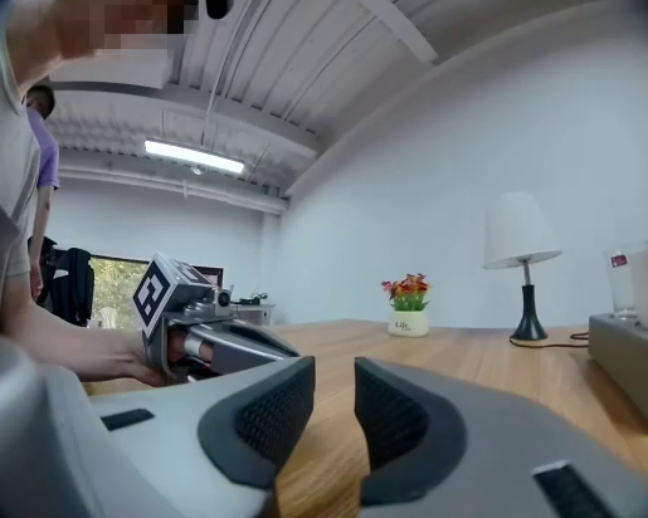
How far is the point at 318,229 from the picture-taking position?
2347mm

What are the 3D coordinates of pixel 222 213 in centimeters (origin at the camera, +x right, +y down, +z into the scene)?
(-191.8, -87.2, 329.6)

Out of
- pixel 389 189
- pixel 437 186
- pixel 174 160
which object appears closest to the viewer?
pixel 437 186

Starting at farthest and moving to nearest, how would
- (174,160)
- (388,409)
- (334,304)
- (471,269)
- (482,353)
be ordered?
1. (174,160)
2. (334,304)
3. (471,269)
4. (482,353)
5. (388,409)

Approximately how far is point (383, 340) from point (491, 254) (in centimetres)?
36.8

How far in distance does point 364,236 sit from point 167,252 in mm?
3191

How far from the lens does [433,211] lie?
1213mm

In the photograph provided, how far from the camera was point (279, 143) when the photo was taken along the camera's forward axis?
2123 millimetres

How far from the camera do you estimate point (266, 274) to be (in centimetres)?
326.3

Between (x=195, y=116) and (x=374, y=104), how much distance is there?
182.8cm

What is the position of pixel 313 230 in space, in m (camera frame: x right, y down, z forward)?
(-0.132, -0.370, 2.449)

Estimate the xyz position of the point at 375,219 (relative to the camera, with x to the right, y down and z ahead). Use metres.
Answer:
(0.459, -0.356, 1.638)

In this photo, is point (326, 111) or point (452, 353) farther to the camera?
point (326, 111)

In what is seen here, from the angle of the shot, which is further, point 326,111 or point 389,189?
point 326,111

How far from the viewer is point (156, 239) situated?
103.42 inches

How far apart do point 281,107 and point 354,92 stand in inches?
33.89

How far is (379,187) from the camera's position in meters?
1.63

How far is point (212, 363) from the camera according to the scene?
0.13 m

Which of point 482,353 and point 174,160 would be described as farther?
point 174,160

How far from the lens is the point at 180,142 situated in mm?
2180

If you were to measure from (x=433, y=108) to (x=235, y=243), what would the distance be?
137.13 inches

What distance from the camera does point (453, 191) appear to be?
43.28 inches

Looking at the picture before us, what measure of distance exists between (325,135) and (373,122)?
2.408 feet
